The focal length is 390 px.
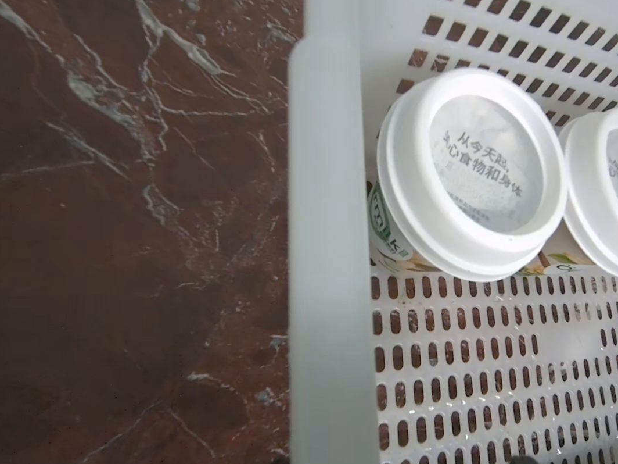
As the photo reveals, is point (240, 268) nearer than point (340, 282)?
No

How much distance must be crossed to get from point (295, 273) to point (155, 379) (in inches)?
4.43

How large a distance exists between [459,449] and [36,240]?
196 millimetres

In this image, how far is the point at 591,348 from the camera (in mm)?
204

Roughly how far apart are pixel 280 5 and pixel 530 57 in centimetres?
13.6

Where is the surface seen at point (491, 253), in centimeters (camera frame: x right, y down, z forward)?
(5.9, 0.6, 11.7)

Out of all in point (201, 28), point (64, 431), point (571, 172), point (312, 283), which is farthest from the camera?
point (201, 28)

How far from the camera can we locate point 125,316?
172 millimetres

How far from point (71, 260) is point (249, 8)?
0.141 m

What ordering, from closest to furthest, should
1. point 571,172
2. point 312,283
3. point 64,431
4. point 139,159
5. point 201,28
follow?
1. point 312,283
2. point 571,172
3. point 64,431
4. point 139,159
5. point 201,28

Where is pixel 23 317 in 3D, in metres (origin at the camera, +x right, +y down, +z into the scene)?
(-0.098, 0.029, 0.167)

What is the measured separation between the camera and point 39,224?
176 millimetres

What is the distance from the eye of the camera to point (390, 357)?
0.181m

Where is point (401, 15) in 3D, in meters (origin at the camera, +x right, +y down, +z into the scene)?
(0.034, -0.073, 0.141)

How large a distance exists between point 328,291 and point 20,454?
0.450 ft

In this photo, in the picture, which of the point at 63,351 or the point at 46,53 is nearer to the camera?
the point at 63,351

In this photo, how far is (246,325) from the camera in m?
0.179

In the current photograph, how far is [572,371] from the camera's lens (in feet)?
0.649

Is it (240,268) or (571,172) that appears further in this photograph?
(240,268)

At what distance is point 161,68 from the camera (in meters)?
0.203

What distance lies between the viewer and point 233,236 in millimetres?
188

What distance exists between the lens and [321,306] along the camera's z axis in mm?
80

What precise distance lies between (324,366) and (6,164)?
160mm
